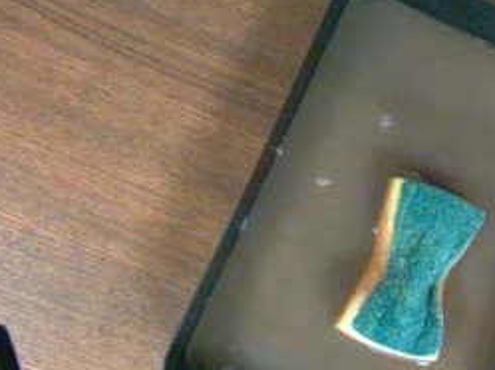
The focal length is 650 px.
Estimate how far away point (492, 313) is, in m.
0.382
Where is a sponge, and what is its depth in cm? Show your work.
Location: (430, 219)
Edges: (383, 350), (442, 192)
Size in pixels = sqrt((442 - 383)^2 + (350 - 192)^2) = 169 px
Actual size ≈ 9.3 cm
Depth = focal length * actual size / size in pixels = 650 * 9.3 / 169 = 35.8 cm
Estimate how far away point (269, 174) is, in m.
0.376
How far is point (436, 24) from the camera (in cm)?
41.0
